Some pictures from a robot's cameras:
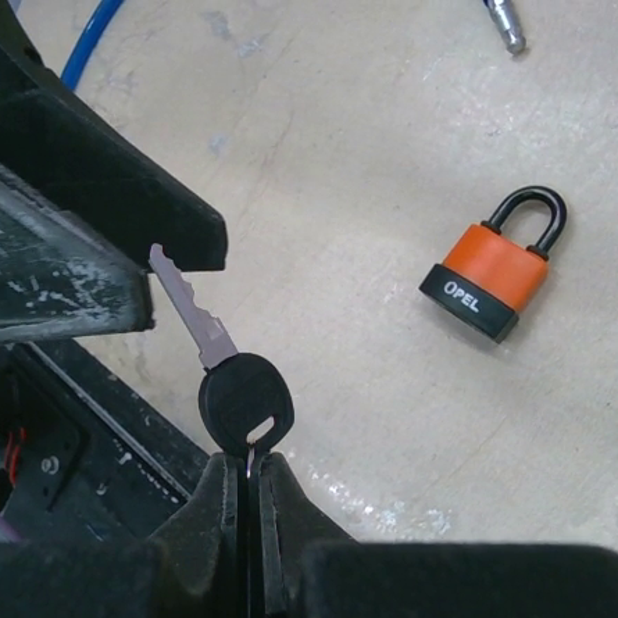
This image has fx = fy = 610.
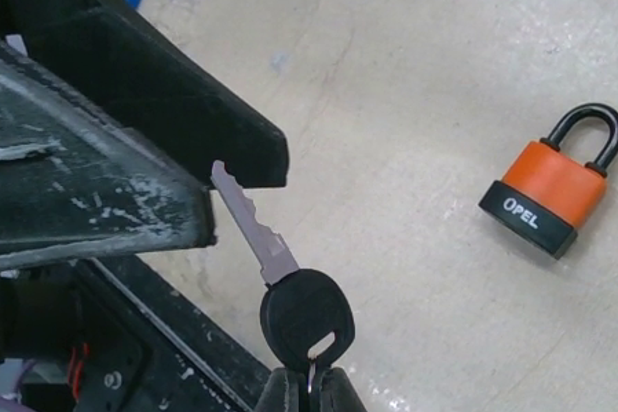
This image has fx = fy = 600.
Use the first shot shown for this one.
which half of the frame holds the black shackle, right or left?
right

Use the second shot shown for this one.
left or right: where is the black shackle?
right

